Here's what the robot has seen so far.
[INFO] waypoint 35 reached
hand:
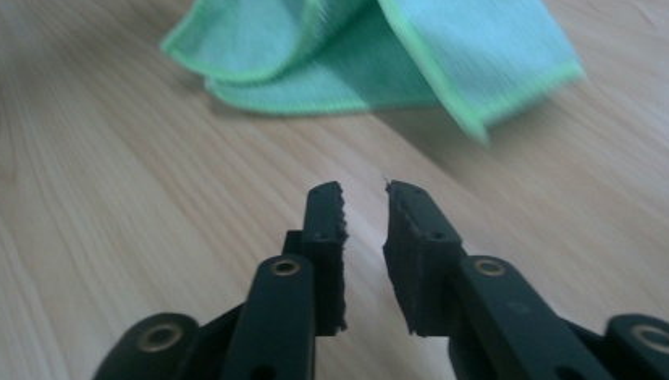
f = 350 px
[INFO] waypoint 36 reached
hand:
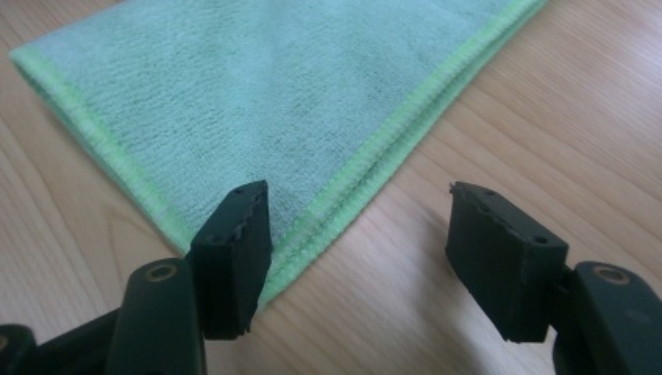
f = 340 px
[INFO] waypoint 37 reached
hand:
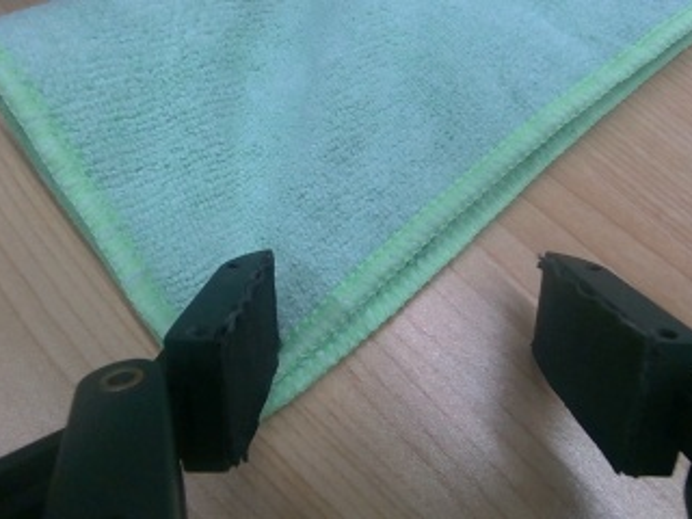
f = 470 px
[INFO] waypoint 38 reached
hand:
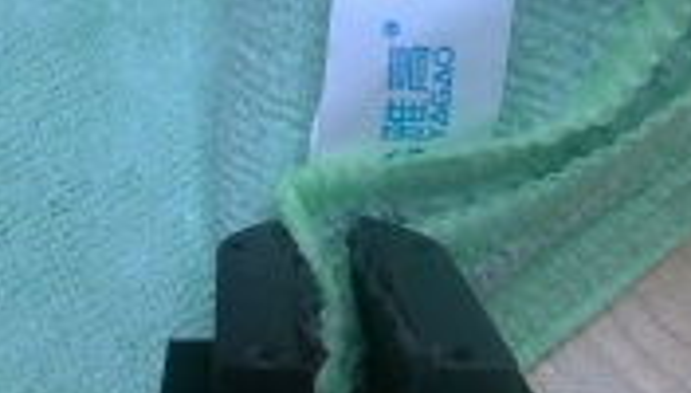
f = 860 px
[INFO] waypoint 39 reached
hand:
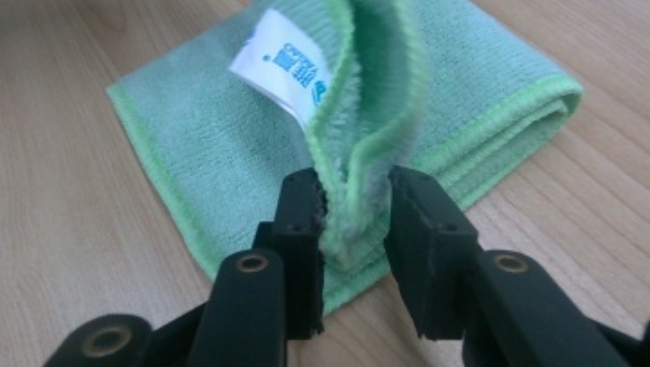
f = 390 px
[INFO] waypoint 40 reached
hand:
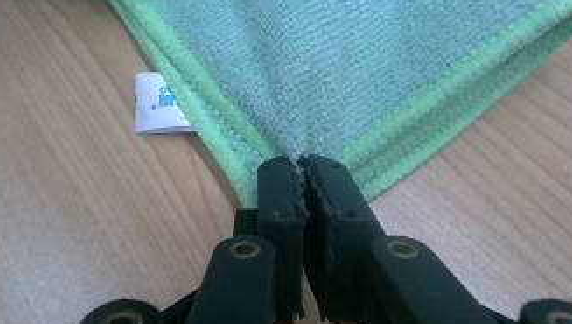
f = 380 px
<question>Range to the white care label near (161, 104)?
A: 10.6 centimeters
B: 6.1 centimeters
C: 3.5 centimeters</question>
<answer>A</answer>
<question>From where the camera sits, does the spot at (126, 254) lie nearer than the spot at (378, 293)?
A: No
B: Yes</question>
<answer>A</answer>
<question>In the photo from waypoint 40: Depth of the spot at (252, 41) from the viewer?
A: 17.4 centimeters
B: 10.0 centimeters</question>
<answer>B</answer>
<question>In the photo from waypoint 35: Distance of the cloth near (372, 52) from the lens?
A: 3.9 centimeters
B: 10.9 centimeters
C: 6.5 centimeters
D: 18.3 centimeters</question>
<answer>D</answer>
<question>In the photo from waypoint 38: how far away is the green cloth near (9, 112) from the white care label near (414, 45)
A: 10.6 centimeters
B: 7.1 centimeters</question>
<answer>B</answer>
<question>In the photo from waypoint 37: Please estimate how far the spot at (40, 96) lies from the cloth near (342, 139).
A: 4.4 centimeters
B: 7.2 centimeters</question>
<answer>B</answer>
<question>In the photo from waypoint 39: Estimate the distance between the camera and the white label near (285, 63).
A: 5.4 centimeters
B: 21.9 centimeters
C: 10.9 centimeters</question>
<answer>C</answer>
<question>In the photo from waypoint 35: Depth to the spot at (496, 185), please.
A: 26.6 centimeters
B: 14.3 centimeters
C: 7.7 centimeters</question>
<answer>B</answer>
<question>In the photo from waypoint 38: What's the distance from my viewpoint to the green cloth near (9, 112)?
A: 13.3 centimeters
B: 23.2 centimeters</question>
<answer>A</answer>
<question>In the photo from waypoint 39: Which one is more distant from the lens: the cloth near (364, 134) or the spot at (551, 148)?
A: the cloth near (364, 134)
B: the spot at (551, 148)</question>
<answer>B</answer>
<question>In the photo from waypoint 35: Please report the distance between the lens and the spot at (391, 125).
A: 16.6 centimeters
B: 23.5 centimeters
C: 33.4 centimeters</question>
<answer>A</answer>
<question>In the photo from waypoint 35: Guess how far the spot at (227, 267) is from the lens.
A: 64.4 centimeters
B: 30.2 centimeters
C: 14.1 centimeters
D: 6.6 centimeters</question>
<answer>C</answer>
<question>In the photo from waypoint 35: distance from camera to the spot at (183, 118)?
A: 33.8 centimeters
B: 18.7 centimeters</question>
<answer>B</answer>
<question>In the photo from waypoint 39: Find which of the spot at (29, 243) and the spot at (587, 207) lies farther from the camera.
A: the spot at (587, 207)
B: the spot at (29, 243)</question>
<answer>B</answer>
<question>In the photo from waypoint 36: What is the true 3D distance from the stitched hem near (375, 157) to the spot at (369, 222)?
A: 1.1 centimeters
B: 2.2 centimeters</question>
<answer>B</answer>
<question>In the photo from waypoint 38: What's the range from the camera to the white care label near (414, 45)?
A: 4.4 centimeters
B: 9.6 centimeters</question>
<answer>B</answer>
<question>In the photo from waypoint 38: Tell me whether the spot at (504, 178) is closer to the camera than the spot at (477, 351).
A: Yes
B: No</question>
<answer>B</answer>
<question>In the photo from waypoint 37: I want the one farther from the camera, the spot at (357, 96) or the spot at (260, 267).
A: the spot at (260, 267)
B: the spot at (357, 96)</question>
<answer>B</answer>
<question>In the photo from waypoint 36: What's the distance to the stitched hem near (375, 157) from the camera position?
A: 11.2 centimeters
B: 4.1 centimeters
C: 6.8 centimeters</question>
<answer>A</answer>
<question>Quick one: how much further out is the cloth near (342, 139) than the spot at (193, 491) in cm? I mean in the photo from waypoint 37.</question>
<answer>2.6 centimeters</answer>
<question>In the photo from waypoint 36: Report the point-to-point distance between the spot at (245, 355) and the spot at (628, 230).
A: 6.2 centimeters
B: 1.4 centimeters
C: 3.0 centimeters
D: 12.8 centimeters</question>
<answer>D</answer>
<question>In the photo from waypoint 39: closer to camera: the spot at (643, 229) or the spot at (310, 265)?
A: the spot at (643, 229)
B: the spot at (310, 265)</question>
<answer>B</answer>
